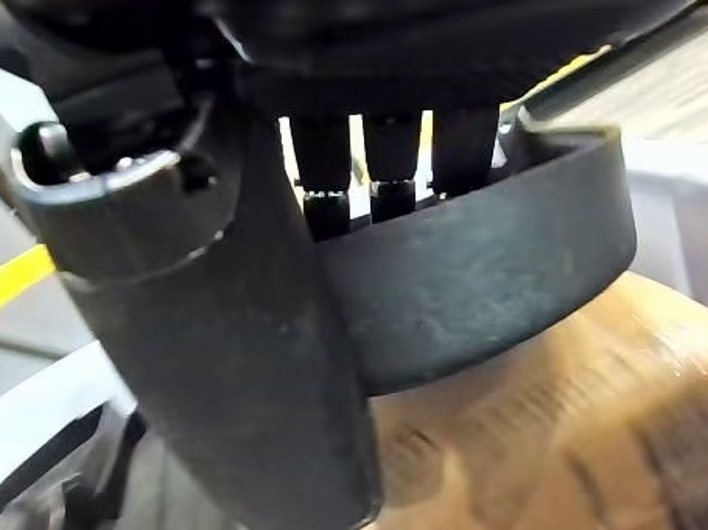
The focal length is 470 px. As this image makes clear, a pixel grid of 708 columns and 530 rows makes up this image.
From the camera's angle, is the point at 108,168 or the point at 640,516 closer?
the point at 108,168

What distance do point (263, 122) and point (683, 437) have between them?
14.3 centimetres

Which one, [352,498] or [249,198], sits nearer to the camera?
[249,198]

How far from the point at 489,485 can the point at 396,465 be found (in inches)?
1.05

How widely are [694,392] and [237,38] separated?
5.73 inches

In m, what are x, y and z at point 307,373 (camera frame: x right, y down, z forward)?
(-0.007, 0.016, 0.068)

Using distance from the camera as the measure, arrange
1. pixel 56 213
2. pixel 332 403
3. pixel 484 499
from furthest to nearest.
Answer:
pixel 484 499, pixel 332 403, pixel 56 213

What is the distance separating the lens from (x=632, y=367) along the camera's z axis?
5.21 inches

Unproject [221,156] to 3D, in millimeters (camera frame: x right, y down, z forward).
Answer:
(-15, -12, 54)

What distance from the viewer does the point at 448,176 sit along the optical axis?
89mm

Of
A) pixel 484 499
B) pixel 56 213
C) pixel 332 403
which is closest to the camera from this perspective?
pixel 56 213

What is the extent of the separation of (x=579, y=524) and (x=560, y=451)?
2.3 centimetres

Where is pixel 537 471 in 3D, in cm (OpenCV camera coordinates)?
(5.1, 5.8, 13.1)

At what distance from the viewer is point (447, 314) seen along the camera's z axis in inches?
2.95

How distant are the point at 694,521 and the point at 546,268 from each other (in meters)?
0.118

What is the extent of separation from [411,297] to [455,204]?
0.051ft

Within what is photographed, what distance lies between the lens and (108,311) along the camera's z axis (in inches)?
2.27

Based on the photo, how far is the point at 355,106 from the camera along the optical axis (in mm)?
65

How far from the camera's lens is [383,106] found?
66 mm

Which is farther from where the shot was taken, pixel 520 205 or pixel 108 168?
pixel 520 205

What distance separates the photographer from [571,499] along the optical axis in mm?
131

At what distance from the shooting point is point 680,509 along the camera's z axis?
0.446 feet

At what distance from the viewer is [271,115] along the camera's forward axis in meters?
0.062
